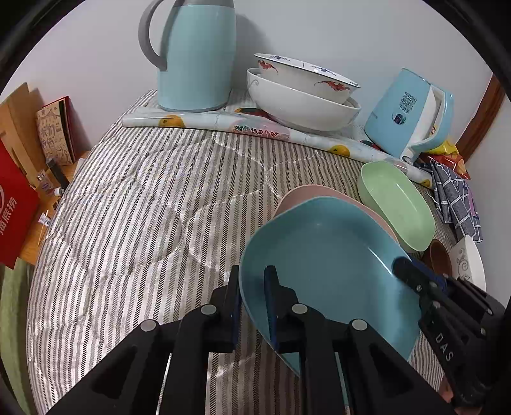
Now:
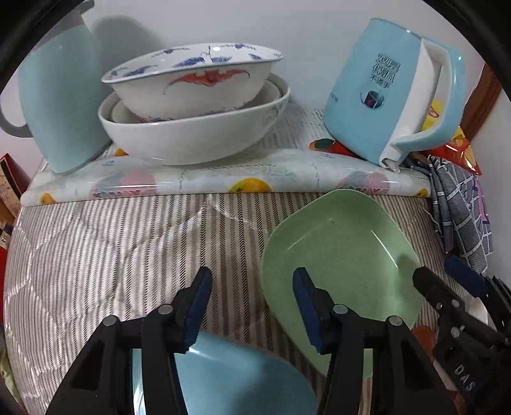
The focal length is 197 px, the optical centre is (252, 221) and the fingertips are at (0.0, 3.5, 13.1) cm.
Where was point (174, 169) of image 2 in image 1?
[294, 130]
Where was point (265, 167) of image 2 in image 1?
[347, 142]
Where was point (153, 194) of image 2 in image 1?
[283, 139]
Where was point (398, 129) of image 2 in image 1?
[412, 138]
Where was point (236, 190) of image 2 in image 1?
[332, 150]
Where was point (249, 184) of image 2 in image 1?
[340, 149]
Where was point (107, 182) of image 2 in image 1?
[250, 122]
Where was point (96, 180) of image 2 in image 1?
[238, 118]
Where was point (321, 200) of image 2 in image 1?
[377, 164]
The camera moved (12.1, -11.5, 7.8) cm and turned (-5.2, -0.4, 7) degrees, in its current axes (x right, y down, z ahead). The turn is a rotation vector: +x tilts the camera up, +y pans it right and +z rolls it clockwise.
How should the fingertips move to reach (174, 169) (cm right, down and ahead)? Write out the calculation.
Same point in image 1: (294, 130)
Lens distortion: too large to triangulate
Depth ~ 16.2 cm
Right of the camera ~ -6.9 cm
Down from the camera ~ -4.7 cm
Offset = (right, down, depth) - fingertips = (-6.9, -4.7, 16.2) - (0.0, 3.5, 13.1) = (-6.9, -8.2, 3.1) cm
Would closing now pinch that exact spot? no
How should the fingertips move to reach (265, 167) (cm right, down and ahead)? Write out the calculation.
Same point in image 1: (347, 142)
Lens distortion: too large to triangulate
Depth ~ 17.3 cm
Right of the camera ~ 1.2 cm
Down from the camera ~ -4.9 cm
Offset = (right, down, depth) - fingertips = (1.2, -4.9, 17.3) - (0.0, 3.5, 13.1) = (1.2, -8.4, 4.2) cm
Would closing now pinch that exact spot? no
